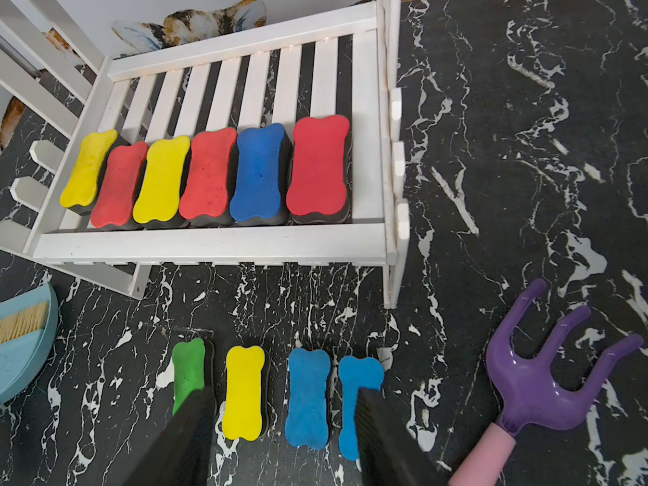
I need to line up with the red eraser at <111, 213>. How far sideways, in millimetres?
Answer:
Probably 133 millimetres left.
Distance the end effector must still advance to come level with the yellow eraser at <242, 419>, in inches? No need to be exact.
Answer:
5 inches forward.
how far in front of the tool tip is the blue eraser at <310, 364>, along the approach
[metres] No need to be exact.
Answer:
0.14 metres in the pointing direction.
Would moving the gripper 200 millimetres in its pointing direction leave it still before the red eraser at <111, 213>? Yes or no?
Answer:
no
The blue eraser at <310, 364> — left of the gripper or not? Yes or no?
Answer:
no
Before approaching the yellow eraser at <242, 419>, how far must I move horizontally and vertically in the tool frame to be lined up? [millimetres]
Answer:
Go 39 millimetres left and 186 millimetres down.
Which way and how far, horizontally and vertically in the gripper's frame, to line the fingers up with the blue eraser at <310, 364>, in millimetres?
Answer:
Go 21 millimetres right and 146 millimetres down.
